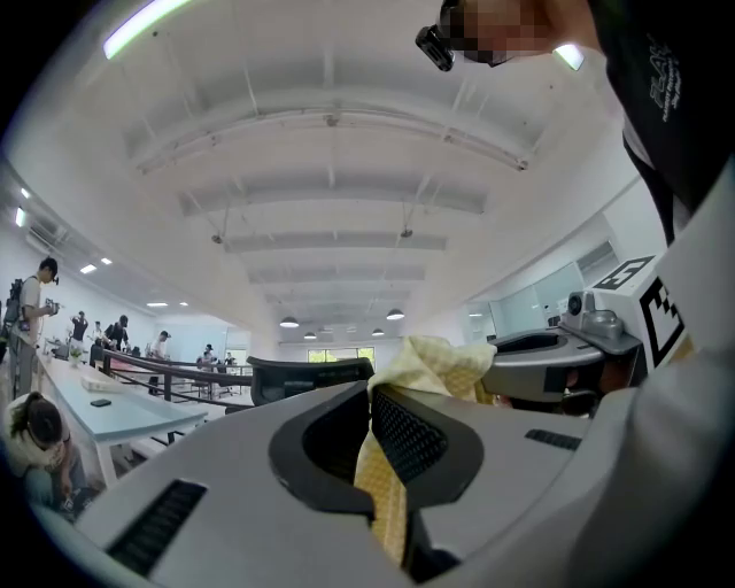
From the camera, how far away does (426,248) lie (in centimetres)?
422.1

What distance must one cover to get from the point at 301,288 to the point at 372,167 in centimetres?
464.3

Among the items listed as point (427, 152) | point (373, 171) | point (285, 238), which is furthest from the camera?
point (285, 238)

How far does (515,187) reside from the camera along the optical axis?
2141 mm

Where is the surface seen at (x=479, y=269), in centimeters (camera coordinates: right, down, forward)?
(245.5, -55.0, 340.9)

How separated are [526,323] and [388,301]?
482.9 centimetres

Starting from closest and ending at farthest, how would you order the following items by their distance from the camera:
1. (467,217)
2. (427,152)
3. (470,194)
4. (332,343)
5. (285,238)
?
(427,152) < (470,194) < (467,217) < (285,238) < (332,343)

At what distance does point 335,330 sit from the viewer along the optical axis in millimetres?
7995

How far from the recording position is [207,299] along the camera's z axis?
334.7cm

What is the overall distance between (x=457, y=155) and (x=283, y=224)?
348.0 centimetres

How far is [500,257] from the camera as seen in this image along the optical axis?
280.1 cm

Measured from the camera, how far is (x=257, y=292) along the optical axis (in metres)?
5.58

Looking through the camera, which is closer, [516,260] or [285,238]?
[516,260]

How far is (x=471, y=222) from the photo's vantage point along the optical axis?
343.2 centimetres

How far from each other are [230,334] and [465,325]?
26.139 ft

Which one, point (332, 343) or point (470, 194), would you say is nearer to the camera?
point (470, 194)

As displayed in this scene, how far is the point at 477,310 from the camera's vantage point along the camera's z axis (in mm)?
5013

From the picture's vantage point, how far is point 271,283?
496.7cm

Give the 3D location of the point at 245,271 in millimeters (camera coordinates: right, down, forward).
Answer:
(-3753, -698, 4663)

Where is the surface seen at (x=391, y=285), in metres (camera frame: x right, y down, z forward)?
(0.826, -0.315, 6.063)

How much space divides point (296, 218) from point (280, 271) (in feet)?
7.37

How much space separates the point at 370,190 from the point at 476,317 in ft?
15.89

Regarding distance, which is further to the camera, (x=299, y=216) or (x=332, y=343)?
(x=332, y=343)
